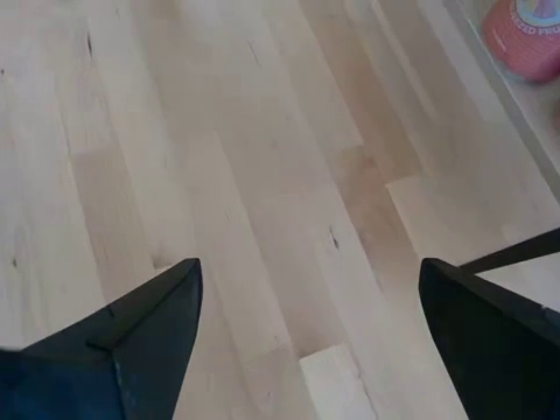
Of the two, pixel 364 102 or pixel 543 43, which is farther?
pixel 364 102

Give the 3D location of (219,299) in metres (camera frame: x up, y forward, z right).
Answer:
(-0.078, 0.333, -0.053)

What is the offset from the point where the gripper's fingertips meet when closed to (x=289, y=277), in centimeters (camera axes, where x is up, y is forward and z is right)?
(-4.3, 23.5, -0.1)

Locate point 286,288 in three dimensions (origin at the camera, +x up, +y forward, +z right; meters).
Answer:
(-0.071, 0.341, 0.006)

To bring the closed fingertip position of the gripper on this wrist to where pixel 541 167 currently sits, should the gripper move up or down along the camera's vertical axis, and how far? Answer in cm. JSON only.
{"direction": "up", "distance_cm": 4.6}

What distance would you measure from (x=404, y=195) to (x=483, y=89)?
0.553 feet

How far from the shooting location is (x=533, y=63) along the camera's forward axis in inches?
9.26

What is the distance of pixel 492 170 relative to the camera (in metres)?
0.40

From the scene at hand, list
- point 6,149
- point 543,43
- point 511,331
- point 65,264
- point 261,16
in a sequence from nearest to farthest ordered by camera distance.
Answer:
point 511,331
point 543,43
point 65,264
point 6,149
point 261,16

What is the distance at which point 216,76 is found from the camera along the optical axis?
0.40 meters

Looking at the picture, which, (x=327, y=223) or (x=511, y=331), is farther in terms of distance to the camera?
(x=327, y=223)

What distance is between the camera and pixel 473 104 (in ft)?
1.38

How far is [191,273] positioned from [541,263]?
0.40 meters

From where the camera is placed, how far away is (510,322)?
0.07m

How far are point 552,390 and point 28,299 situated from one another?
36.7 centimetres

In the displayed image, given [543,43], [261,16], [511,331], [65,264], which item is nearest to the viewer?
[511,331]

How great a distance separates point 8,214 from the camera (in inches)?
13.31

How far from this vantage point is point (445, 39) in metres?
0.44

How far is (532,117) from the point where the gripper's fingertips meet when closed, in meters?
0.22

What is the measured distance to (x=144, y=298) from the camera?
7.7cm

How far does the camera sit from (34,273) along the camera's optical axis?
1.067ft

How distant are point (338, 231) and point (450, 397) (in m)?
0.17

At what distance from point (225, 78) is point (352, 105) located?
0.14 metres

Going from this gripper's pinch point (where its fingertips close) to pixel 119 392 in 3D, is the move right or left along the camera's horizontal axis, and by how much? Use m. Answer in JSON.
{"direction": "left", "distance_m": 0.035}

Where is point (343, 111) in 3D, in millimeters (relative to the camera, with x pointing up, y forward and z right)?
(104, 402, 67)

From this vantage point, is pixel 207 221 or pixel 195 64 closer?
pixel 207 221

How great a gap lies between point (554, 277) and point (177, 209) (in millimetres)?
369
